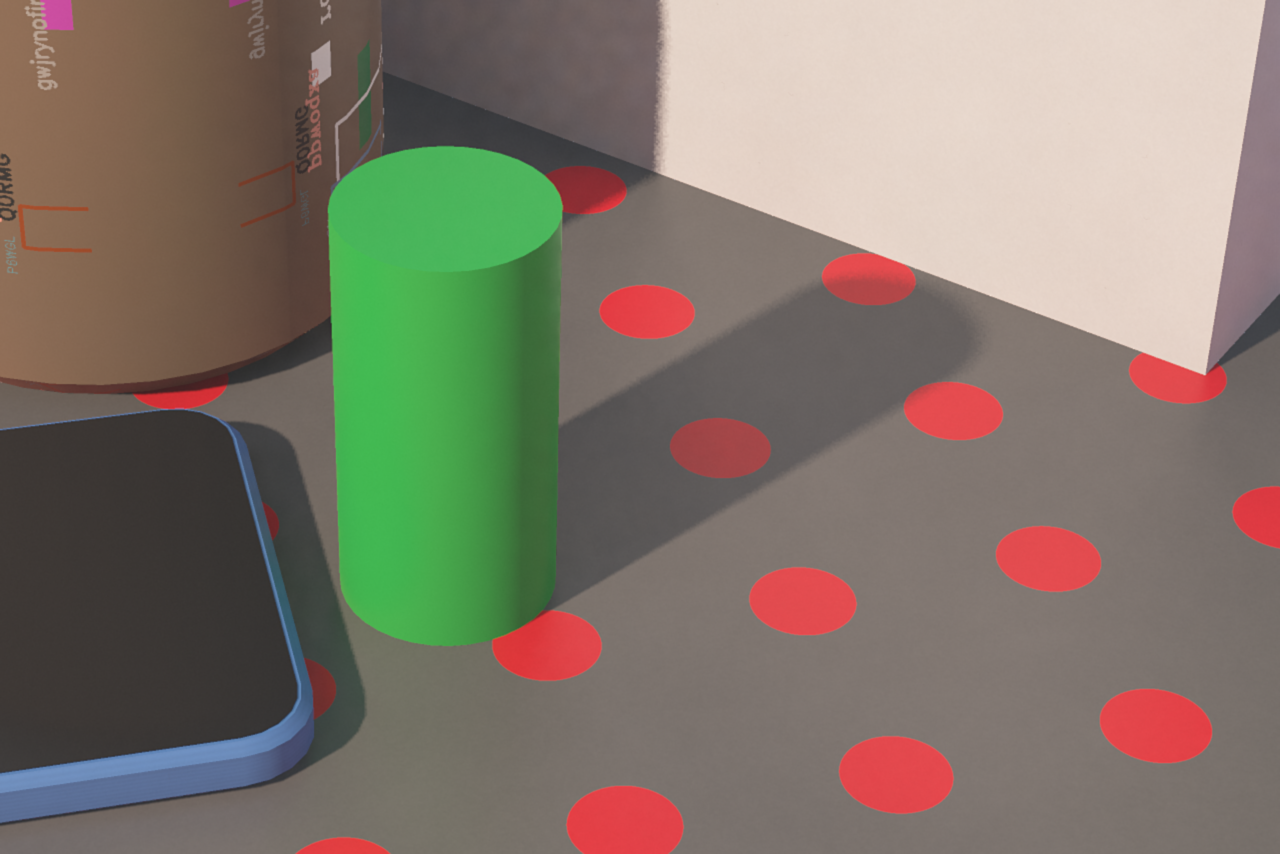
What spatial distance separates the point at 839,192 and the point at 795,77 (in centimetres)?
2.1

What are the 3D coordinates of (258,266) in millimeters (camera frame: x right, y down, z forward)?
(-57, -24, 487)

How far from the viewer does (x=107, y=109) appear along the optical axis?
1.512 feet

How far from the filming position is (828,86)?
523 millimetres

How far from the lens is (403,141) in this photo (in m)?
0.558

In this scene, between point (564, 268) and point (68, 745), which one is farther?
point (564, 268)

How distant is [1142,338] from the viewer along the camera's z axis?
513 millimetres

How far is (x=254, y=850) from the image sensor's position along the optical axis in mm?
417

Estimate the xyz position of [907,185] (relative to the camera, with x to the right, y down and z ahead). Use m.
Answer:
(0.043, -0.039, 0.524)

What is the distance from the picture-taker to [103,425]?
0.476 m

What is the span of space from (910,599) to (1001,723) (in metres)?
0.028

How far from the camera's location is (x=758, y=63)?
0.529 m

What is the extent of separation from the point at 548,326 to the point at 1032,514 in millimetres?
89

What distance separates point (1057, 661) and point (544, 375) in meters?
0.083

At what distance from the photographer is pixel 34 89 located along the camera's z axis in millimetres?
458

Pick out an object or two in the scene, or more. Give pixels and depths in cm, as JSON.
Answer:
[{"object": "cylinder", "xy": [446, 391], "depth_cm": 42.6}]

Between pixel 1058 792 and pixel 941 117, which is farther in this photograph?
pixel 941 117
